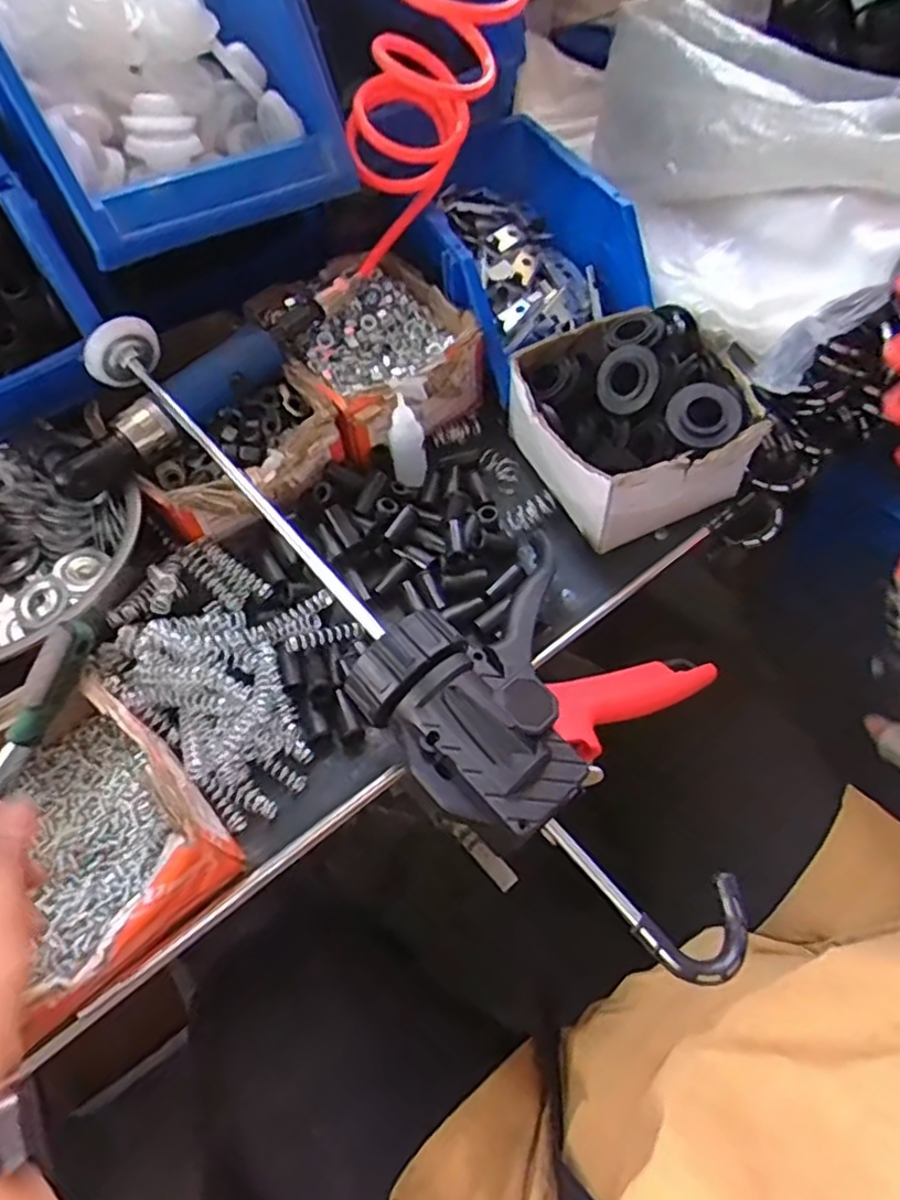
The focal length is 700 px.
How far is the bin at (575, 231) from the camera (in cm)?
59.5
